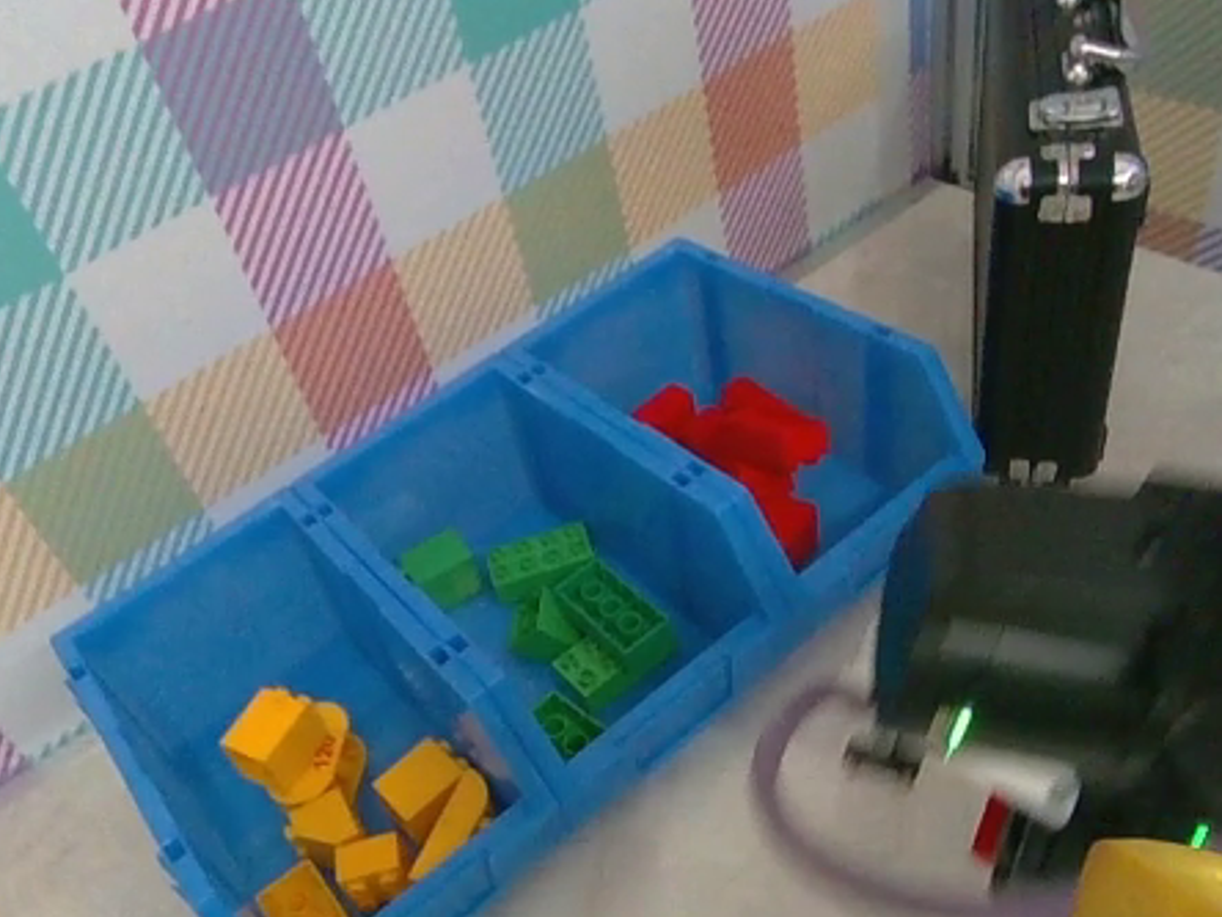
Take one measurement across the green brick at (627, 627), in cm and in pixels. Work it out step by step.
Physical size ≈ 7.1 cm
Edges: (578, 571), (660, 664)
Size in pixels = √((660 - 578)² + (664 - 571)²) = 124 px
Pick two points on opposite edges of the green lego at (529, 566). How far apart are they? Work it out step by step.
Physical size ≈ 6.3 cm
Edges: (491, 579), (590, 546)
Size in pixels = √((590 - 491)² + (579 - 546)²) = 104 px
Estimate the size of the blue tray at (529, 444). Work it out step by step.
Physical size ≈ 45.6 cm
Edges: (161, 858), (877, 326)
Size in pixels = √((877 - 161)² + (858 - 326)²) = 892 px
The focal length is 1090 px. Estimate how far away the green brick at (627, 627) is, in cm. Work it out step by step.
Distance from the camera = focal length · physical size / size in pixels = 1090 · 7.1 / 124 = 62.4 cm
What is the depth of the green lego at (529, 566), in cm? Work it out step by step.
Distance from the camera = focal length · physical size / size in pixels = 1090 · 6.3 / 104 = 66.0 cm
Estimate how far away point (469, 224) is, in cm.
69.6
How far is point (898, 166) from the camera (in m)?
0.923
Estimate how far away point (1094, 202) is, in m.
0.493
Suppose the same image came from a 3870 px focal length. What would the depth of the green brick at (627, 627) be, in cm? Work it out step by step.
Distance from the camera = focal length · physical size / size in pixels = 3870 · 7.1 / 124 = 221.6 cm
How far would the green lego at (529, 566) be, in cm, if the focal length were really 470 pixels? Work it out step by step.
Distance from the camera = focal length · physical size / size in pixels = 470 · 6.3 / 104 = 28.5 cm
